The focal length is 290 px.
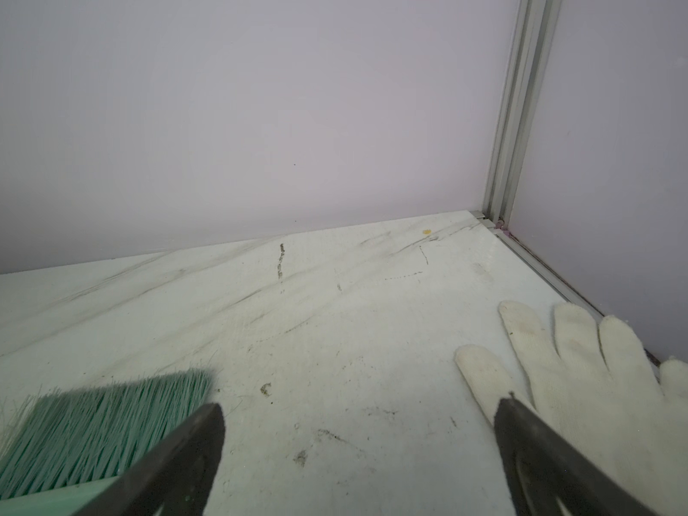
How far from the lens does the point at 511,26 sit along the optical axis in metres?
0.342

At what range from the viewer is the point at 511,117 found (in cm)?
37.3

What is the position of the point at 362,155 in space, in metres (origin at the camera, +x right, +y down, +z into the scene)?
(0.026, -0.133, 0.399)

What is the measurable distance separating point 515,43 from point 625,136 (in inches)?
6.81

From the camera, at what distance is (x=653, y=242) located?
256mm

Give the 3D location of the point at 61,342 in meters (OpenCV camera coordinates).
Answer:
(-0.260, 0.073, 0.281)

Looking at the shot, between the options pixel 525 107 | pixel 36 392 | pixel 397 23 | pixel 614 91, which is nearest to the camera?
pixel 36 392

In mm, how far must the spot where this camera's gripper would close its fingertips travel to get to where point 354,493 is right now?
108

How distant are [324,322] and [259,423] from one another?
0.310 ft

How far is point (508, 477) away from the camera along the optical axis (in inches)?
3.56

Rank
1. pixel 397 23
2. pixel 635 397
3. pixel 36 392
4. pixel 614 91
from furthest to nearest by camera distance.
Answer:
pixel 397 23 → pixel 614 91 → pixel 36 392 → pixel 635 397

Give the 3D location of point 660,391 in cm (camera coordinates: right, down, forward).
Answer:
(21.8, 8.6, 19.3)

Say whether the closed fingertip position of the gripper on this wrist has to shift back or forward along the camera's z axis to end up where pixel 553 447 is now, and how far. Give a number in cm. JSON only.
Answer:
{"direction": "back", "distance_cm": 2.6}

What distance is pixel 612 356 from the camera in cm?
21.6

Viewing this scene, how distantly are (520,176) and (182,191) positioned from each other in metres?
0.473

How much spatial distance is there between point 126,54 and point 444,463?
1.466ft

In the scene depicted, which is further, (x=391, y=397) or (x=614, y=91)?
(x=614, y=91)

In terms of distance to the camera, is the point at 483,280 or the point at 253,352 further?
the point at 483,280

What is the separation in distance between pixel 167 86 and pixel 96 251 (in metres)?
0.239

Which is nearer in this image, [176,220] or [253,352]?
[253,352]

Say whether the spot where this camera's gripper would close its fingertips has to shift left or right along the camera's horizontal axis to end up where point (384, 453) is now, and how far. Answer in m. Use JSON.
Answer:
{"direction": "right", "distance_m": 0.023}

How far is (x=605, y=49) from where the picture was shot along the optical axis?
0.882ft

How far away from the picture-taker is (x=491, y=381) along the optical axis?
209 mm

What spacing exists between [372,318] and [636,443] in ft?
0.620

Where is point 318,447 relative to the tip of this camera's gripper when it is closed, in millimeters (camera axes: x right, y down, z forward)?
(-19, 66, 95)

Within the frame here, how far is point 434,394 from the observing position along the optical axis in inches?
8.32

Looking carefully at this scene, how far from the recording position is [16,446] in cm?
20.2
